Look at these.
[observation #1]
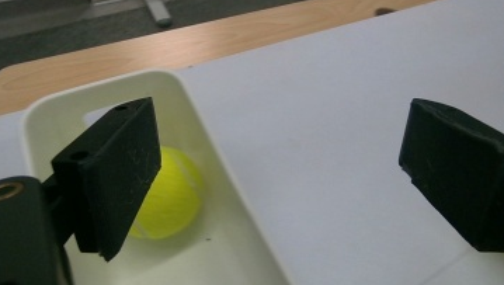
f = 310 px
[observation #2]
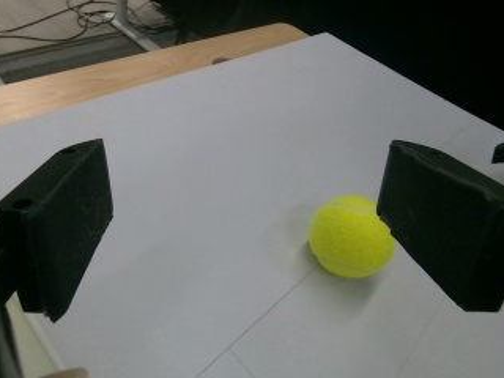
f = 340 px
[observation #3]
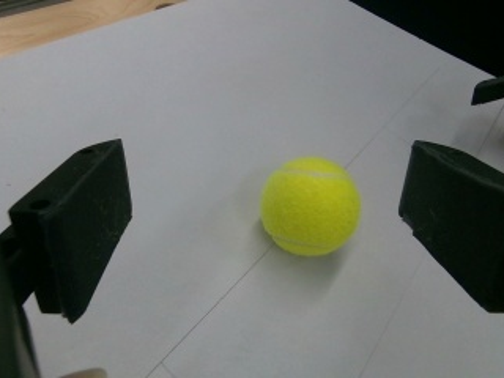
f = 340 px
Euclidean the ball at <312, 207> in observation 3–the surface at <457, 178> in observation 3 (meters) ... 0.124
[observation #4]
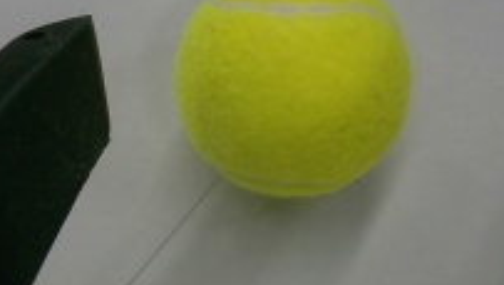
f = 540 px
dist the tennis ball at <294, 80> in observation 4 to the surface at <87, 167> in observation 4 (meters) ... 0.052
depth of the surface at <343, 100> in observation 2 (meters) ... 0.511
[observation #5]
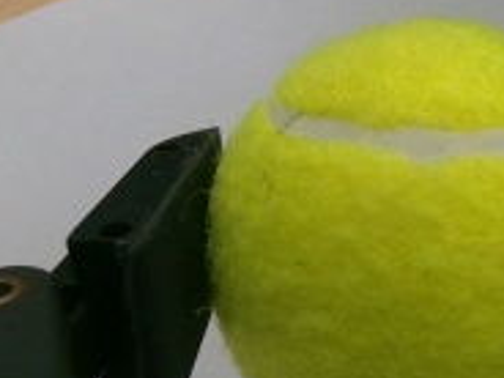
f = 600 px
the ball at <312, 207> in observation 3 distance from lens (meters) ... 0.205
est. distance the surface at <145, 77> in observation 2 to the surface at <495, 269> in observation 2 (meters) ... 0.478
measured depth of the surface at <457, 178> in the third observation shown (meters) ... 0.082
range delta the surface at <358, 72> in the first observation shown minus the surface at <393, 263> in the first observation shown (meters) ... 0.129
